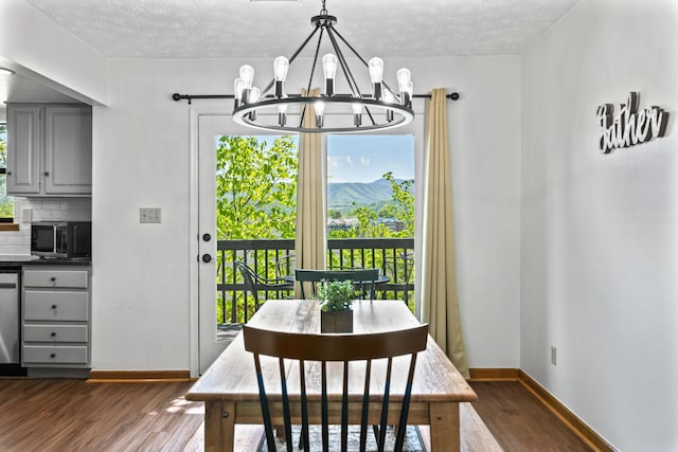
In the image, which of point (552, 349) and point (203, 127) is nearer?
point (552, 349)

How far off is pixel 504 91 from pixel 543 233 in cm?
123

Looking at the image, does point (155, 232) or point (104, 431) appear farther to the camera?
point (155, 232)

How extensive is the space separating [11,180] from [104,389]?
6.55 ft

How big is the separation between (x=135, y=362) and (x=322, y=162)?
2.16 meters

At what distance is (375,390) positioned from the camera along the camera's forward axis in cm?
166

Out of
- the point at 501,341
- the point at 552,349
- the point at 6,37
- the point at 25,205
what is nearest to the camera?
the point at 6,37

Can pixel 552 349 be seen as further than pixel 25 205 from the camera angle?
No

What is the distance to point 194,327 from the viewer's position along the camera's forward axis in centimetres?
432

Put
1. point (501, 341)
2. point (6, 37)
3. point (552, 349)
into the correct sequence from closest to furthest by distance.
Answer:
1. point (6, 37)
2. point (552, 349)
3. point (501, 341)

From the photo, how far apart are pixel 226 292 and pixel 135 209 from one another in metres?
0.98

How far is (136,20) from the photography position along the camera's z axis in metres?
3.49

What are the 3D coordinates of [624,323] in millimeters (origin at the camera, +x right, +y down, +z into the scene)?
(1388, 474, 2654)

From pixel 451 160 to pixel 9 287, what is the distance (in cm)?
363

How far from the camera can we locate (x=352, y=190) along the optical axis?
434cm

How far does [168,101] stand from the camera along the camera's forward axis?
4324 mm

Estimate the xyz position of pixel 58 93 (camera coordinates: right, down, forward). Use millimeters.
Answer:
(-2267, -1071, 4418)

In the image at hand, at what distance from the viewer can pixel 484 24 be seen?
358 cm

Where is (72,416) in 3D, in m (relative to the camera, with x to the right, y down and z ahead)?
(-1.70, 1.22, 3.48)

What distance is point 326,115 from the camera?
4340mm

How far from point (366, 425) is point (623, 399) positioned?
1733 millimetres

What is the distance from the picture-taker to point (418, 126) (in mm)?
4324

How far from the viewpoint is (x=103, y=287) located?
4316mm
